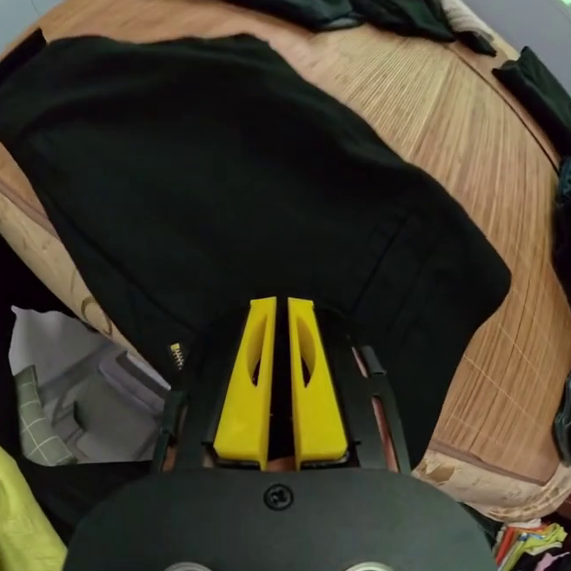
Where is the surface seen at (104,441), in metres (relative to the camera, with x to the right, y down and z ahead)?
(-0.674, 0.552, 0.620)

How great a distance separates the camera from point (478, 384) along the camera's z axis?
236 millimetres

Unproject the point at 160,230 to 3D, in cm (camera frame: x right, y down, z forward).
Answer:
(-10.6, -4.8, 18.9)

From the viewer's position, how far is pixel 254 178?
200 millimetres

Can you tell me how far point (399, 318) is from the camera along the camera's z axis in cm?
19.9

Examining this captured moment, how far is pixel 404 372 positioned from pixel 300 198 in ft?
0.586

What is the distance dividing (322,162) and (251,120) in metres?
0.078

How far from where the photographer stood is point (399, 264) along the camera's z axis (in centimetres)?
20.4

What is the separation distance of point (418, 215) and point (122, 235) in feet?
0.892

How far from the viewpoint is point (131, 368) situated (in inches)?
24.60

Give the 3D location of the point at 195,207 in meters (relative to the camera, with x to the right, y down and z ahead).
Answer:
(-0.075, -0.067, 0.192)

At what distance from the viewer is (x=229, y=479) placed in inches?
1.68

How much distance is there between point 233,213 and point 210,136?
0.085 m

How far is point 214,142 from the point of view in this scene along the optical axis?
0.199m

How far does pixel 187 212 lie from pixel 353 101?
0.246 metres

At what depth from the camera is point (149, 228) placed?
7.40 inches

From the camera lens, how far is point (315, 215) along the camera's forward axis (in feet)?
0.662

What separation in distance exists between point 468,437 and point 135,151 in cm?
51.7
